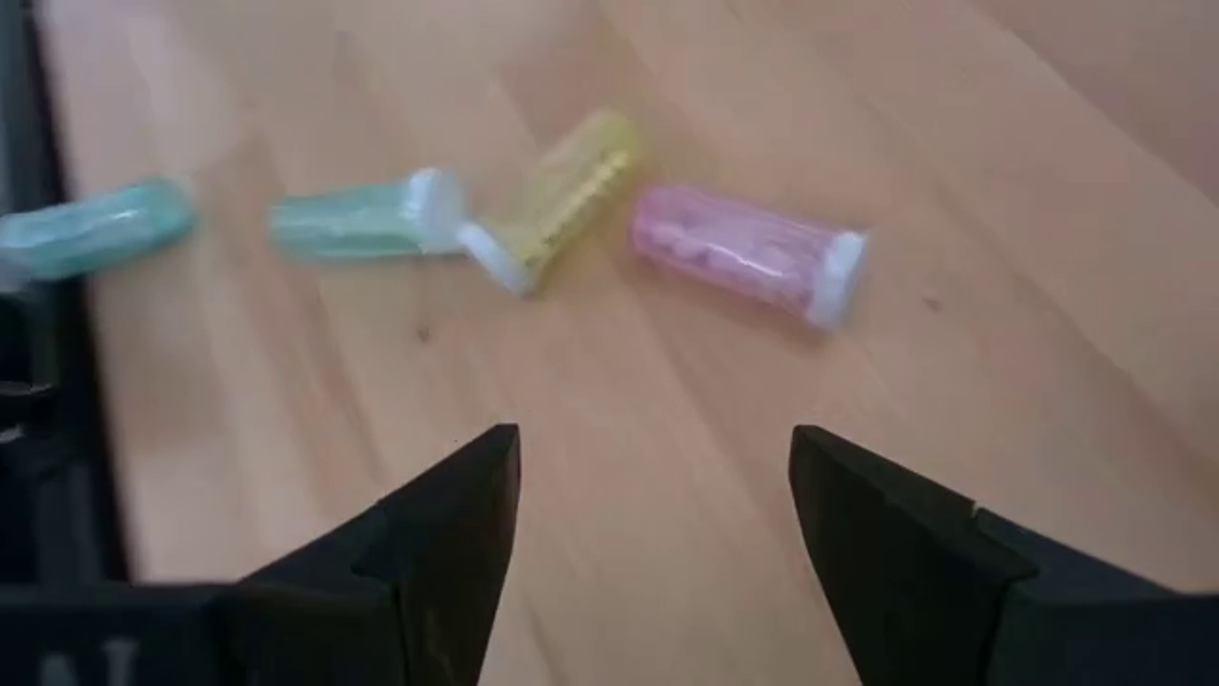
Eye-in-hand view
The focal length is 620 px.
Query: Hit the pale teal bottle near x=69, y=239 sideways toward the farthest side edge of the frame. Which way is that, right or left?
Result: Right
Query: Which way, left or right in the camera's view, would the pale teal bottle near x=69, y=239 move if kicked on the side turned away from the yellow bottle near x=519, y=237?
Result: Right
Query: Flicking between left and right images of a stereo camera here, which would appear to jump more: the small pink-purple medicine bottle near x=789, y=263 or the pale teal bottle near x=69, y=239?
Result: The small pink-purple medicine bottle
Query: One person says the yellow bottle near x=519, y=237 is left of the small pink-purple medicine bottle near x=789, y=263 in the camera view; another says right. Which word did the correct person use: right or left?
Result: Left
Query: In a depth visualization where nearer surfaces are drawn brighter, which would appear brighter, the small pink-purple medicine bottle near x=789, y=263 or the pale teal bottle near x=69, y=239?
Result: The small pink-purple medicine bottle
